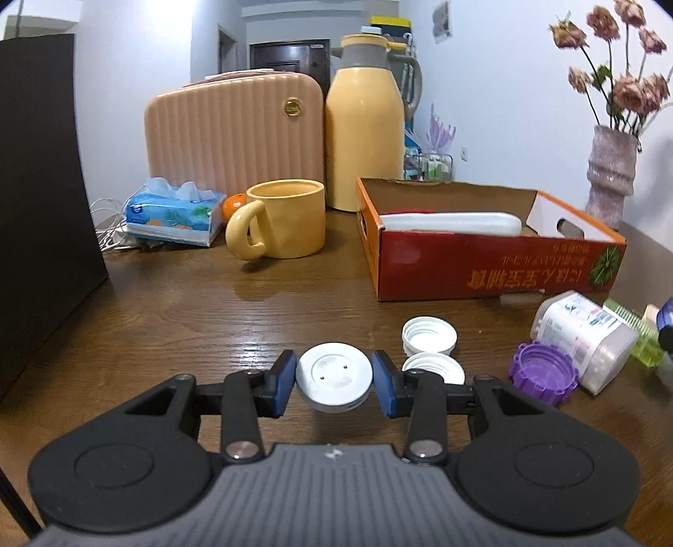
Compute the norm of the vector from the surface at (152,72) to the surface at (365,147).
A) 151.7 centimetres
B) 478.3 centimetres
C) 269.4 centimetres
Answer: C) 269.4 centimetres
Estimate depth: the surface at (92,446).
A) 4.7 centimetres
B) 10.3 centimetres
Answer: A) 4.7 centimetres
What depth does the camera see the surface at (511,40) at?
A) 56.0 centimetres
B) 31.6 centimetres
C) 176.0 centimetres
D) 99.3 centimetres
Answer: D) 99.3 centimetres
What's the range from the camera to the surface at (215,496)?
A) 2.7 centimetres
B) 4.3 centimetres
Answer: B) 4.3 centimetres
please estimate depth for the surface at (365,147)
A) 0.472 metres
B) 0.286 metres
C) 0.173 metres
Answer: A) 0.472 metres
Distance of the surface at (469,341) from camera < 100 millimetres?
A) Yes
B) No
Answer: B) No
